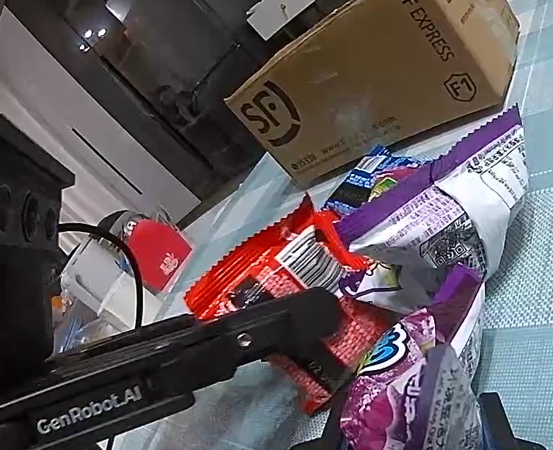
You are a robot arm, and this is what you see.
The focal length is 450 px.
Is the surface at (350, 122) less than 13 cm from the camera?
No.
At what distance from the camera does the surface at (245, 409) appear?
22.7 cm.
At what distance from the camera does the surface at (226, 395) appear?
25.4 cm from the camera.
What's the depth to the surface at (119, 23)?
244.1 cm.
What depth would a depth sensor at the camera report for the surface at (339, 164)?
34.7 cm, roughly.
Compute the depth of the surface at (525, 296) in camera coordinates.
13.6 cm.
